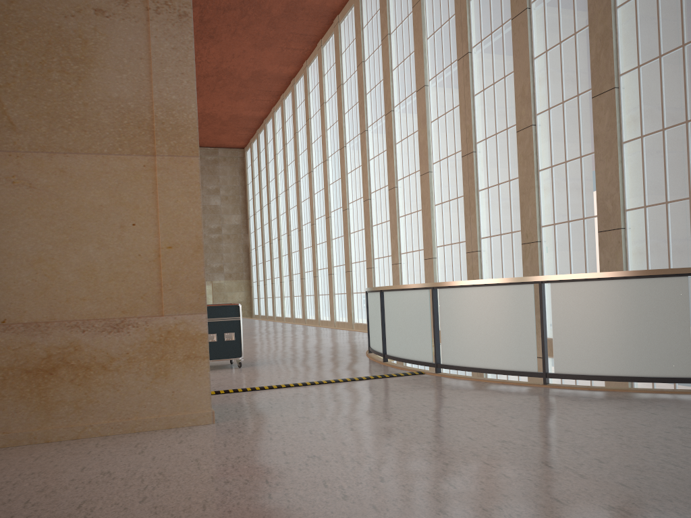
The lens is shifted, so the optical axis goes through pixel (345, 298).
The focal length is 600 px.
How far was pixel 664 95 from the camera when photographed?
13.7 metres

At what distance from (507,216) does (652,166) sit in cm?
586

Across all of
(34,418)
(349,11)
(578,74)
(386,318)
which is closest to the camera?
(34,418)

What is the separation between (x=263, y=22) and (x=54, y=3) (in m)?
29.3

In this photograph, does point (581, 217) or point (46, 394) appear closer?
point (46, 394)

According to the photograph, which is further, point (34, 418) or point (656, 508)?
point (34, 418)

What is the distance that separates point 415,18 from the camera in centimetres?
2469

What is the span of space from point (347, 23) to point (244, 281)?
34.1 m

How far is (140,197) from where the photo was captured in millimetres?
7639

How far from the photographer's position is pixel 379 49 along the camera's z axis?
2864 cm

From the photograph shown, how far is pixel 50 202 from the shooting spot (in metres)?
7.29

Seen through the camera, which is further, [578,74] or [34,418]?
[578,74]

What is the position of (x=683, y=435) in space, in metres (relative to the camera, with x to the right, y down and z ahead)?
(3.48, 1.42, 6.15)

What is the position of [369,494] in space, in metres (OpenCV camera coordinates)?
(0.19, 1.58, 4.79)

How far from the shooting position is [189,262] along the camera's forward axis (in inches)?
307

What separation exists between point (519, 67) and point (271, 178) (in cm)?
3532

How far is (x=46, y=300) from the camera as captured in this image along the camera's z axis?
7.27 m

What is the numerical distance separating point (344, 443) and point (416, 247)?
2006cm

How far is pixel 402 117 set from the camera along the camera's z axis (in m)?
26.6

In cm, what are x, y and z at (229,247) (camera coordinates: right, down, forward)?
(-1200, -525, 6156)

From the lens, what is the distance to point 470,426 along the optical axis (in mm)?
7001

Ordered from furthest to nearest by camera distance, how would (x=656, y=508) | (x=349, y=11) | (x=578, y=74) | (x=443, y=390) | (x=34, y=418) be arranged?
(x=349, y=11) → (x=578, y=74) → (x=443, y=390) → (x=34, y=418) → (x=656, y=508)

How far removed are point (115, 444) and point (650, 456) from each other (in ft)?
18.6
